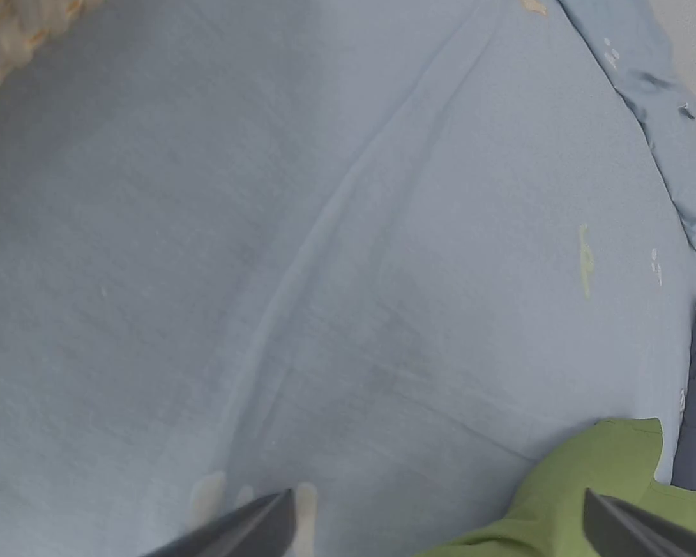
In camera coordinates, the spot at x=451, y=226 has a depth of 12.8 centimeters.
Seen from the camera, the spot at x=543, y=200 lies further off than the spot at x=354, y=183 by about 5.5 centimeters.
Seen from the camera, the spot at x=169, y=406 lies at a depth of 7.4 centimeters.
